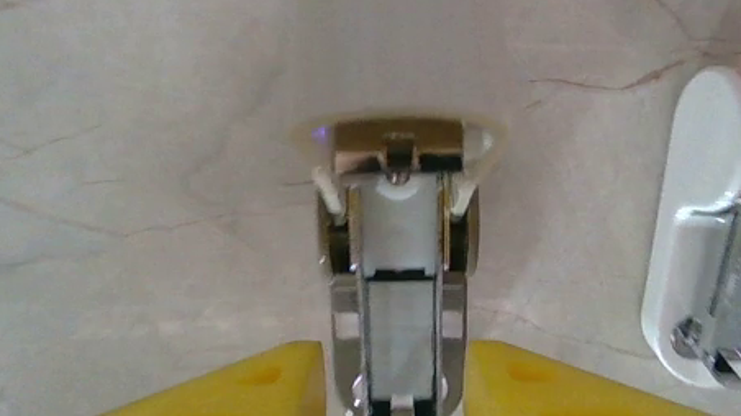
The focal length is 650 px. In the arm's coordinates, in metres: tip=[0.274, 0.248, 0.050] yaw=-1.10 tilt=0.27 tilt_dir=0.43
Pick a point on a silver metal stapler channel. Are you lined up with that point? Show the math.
Silver metal stapler channel: at (390, 262)
Spot straight below the gripper: (390, 310)
Error right in the image ≈ 0.001 m
Error up in the image ≈ 0.011 m
Image right, in the arm's axes = (cos(yaw), sin(yaw)) = (cos(-1.10), sin(-1.10)) = (0.454, -0.891)
Image up, in the arm's axes = (-sin(yaw), cos(yaw)) = (0.891, 0.454)
Move = error right · image right + error up · image up = 0.001 · (0.454, -0.891) + 0.011 · (0.891, 0.454) = (0.010, 0.004) m
Target = tip + move = (0.274, 0.248) + (0.010, 0.004) = (0.284, 0.252) m
Distance to move = √(0.010² + 0.004²) = 0.011 m
Lined up (within 0.02 m)? 0.011 < 0.02, so yes
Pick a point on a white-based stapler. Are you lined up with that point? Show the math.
White-based stapler: at (687, 213)
Spot straight below the gripper: (390, 310)
Error right in the image ≈ 0.057 m
Error up in the image ≈ 0.013 m
Image right, in the arm's axes = (cos(yaw), sin(yaw)) = (cos(-1.10), sin(-1.10)) = (0.454, -0.891)
Image up, in the arm's axes = (-sin(yaw), cos(yaw)) = (0.891, 0.454)
Move = error right · image right + error up · image up = 0.057 · (0.454, -0.891) + 0.013 · (0.891, 0.454) = (0.037, -0.045) m
Target = tip + move = (0.274, 0.248) + (0.037, -0.045) = (0.311, 0.203) m
Distance to move = √(0.037² + (-0.045)²) = 0.058 m
Lined up (within 0.02 m)? 0.058 ≥ 0.02, so no
